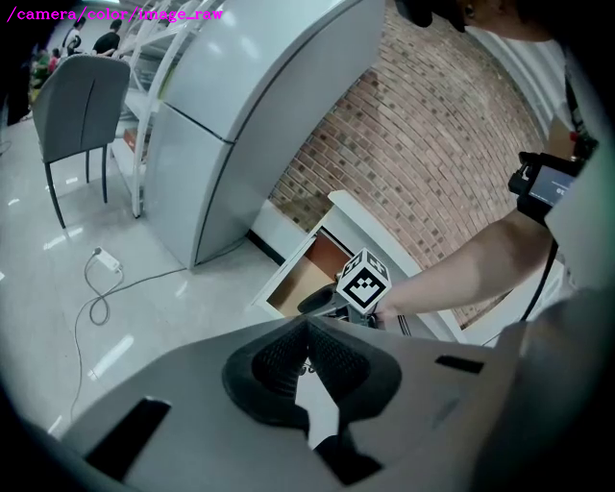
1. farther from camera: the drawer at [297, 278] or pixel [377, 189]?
Pixel [377, 189] is more distant.
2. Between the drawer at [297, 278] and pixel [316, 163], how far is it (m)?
Best guess: 0.727 m.
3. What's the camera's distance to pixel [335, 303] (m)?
0.250 m, roughly.
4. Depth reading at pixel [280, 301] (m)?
It's roughly 0.384 m from the lens.
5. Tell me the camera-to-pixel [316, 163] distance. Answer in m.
The camera is 0.834 m from pixel [316, 163].
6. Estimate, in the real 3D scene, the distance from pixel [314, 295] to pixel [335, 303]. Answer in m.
I'd say 0.082 m.
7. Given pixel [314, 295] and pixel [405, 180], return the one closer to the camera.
Pixel [314, 295] sits closer.
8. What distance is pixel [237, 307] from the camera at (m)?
Its depth is about 0.722 m.
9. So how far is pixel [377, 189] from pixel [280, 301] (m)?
Just about 0.812 m.
